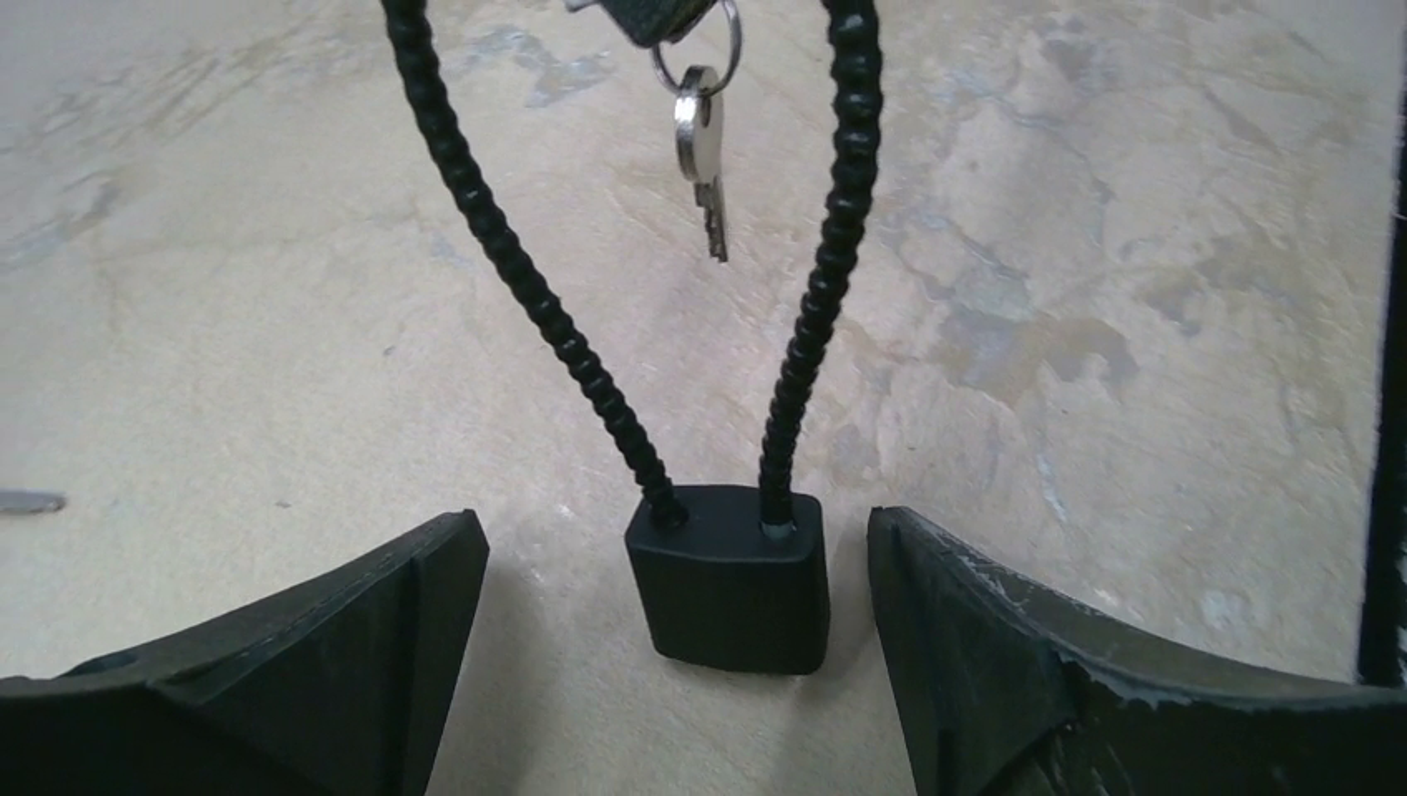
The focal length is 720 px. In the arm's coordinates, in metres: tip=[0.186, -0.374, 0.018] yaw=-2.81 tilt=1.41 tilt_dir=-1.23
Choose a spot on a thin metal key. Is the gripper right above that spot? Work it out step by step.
Thin metal key: at (696, 106)
Spot straight below the gripper: (677, 525)
Offset right in the image ≈ 0.013 m
Offset up in the image ≈ 0.021 m
Image right, in the arm's axes = (cos(yaw), sin(yaw)) = (cos(-2.81), sin(-2.81)) = (-0.946, -0.326)
Image up, in the arm's axes = (-sin(yaw), cos(yaw)) = (0.326, -0.946)
Move = offset right × image right + offset up × image up = 0.013 × (-0.946, -0.326) + 0.021 × (0.326, -0.946) = (-0.005, -0.024) m
Goal = tip + move = (0.186, -0.374) + (-0.005, -0.024) = (0.181, -0.398) m
Distance to move = √((-0.005)² + (-0.024)²) = 0.025 m
Lined up (within 0.02 m)? 0.025 ≥ 0.02, so no
